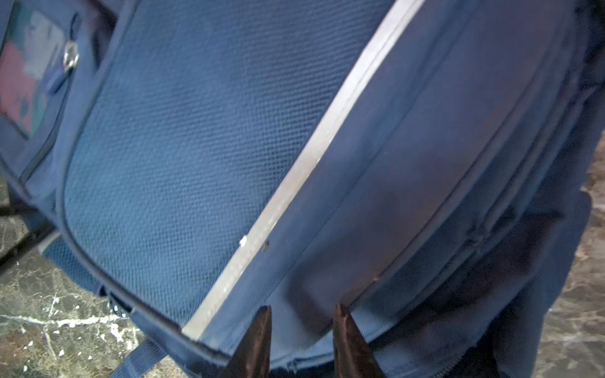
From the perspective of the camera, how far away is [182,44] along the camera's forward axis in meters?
0.083

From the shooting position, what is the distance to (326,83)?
0.077 metres

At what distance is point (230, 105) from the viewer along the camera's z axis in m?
0.085

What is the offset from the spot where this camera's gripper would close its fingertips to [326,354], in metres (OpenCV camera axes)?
(0.014, 0.032, 0.022)

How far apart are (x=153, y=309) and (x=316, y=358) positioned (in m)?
0.092

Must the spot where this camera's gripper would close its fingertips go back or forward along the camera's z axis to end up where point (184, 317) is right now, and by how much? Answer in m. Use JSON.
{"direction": "forward", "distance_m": 0.019}

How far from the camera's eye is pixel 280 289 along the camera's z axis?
0.110 m

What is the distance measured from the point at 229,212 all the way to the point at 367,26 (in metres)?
0.086

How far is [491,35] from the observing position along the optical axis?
72 mm

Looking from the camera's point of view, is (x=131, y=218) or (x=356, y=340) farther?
(x=131, y=218)

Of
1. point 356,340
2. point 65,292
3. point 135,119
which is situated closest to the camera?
point 356,340

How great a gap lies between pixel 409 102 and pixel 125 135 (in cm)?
12.0

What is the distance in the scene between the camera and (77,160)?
0.101 meters

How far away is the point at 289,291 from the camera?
0.359ft

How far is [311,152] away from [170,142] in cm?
6.2

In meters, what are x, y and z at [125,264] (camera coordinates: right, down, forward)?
(-0.090, 0.034, 0.110)

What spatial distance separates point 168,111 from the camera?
3.52 inches

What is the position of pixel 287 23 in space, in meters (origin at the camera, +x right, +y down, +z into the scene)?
(-0.004, -0.057, 0.076)

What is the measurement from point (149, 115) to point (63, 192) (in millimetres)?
62

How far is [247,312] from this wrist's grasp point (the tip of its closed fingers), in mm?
35

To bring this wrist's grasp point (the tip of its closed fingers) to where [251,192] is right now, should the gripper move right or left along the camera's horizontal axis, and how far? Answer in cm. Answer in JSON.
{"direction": "left", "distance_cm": 2.2}

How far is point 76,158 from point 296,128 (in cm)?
10.6

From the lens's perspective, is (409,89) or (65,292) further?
(65,292)

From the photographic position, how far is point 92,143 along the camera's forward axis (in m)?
0.098

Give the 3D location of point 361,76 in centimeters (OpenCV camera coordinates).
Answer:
(2.2, -3.9, 7.5)

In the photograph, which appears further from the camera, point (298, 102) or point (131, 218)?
point (131, 218)

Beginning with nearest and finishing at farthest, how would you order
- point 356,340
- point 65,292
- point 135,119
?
1. point 356,340
2. point 135,119
3. point 65,292
